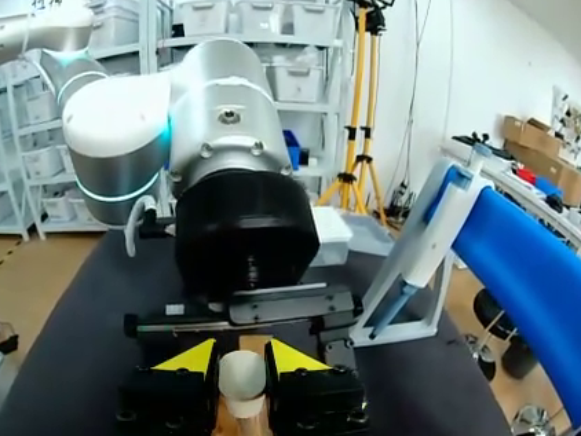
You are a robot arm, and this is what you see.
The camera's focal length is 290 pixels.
### When you look at this photo, can you tell me which of the two, the spot at (336, 322) or the spot at (68, 227), is positioned farther away from the camera that took it?
The spot at (68, 227).

### When you look at this photo, can you tell me which of the two, the spot at (258, 103) or the spot at (66, 50), is positioned farther away from the camera that took it?
The spot at (66, 50).

### When you look at this photo, can you tell me which of the two, the spot at (463, 311) or the spot at (449, 330), is positioned farther away from the camera that took it?
The spot at (463, 311).

### How far is the spot at (94, 50) from me, looking through this camera, in meters?
1.300 m.

### I need the actual distance from the spot at (258, 103) to the spot at (463, 311), not the on-screen one. Report lengths in meters.
1.835 m.

